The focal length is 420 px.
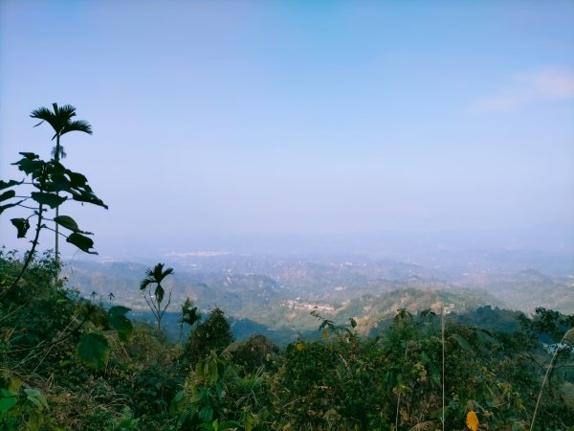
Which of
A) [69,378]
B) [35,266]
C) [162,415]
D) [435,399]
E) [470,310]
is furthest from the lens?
[470,310]

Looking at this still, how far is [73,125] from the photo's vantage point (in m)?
1.90

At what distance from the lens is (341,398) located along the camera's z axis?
2.76m

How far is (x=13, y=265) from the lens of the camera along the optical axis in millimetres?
9719

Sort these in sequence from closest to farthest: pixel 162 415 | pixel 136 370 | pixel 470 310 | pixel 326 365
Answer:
1. pixel 326 365
2. pixel 162 415
3. pixel 136 370
4. pixel 470 310

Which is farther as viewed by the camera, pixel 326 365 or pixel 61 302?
pixel 61 302

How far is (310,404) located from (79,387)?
398 cm

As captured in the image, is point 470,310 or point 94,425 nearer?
point 94,425

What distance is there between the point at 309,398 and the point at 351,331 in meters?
0.83

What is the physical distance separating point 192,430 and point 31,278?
7.00 meters

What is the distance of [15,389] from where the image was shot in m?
2.04

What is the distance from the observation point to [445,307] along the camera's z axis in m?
2.18

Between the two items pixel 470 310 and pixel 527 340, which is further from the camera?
pixel 470 310

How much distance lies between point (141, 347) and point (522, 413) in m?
8.04

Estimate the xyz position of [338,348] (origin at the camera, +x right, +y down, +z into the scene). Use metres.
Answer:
(0.39, 1.00, 3.18)

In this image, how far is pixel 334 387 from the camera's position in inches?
110

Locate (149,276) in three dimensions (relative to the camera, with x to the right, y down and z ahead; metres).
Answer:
(-3.57, 1.58, 10.94)

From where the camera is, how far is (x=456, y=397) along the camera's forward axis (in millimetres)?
2471

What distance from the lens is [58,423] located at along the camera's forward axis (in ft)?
11.3

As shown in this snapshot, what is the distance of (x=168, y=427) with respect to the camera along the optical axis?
11.2 feet

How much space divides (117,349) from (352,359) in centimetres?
581

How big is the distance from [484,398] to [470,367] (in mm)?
245

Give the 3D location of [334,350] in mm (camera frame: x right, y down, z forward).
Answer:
(354, 1006, 3150)
